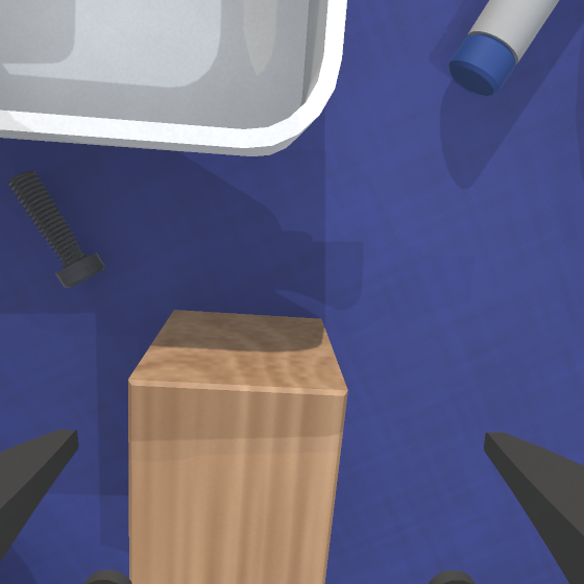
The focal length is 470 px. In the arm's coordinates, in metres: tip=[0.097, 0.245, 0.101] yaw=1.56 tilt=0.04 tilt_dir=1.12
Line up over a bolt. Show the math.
Bolt: pixel (54, 229)
Spot straight below the gripper: (282, 431)
Offset right in the picture ≈ -0.061 m
Offset up in the picture ≈ 0.037 m
Picture right, in the arm's axes = (cos(yaw), sin(yaw)) = (cos(1.56), sin(1.56)) = (0.011, 1.000)
Picture up, in the arm's axes = (-sin(yaw), cos(yaw)) = (-1.000, 0.011)
Move = offset right · picture right + offset up · picture up = -0.061 · (0.011, 1.000) + 0.037 · (-1.000, 0.011) = (-0.038, -0.061) m
Target = tip + move = (0.097, 0.245) + (-0.038, -0.061) = (0.059, 0.184) m
Distance to move = √((-0.038)² + (-0.061)²) = 0.072 m
Lined up to begin with (within 0.02 m)? 0.072 ≥ 0.02, so no
